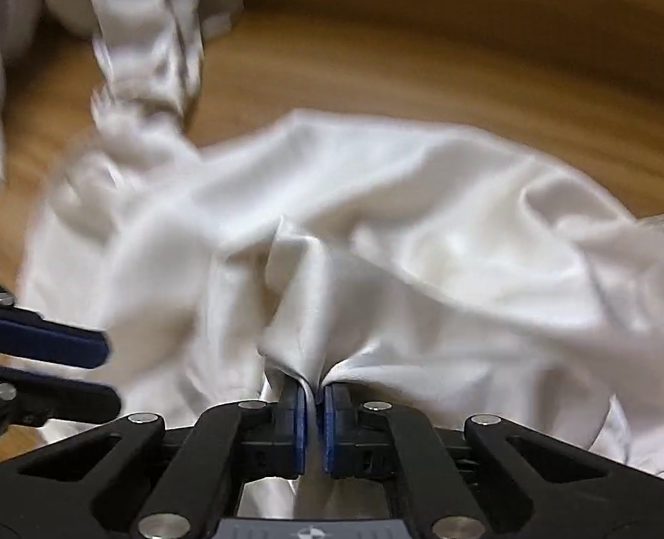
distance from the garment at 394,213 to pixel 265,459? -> About 0.193 m
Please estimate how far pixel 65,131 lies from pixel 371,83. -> About 0.259 m
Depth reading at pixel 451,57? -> About 0.332 m
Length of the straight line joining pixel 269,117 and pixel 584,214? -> About 0.214 m
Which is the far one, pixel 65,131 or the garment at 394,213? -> Pixel 65,131
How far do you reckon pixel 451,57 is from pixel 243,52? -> About 0.168 m
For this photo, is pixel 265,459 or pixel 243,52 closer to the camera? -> Pixel 265,459
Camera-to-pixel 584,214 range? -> About 0.234 m
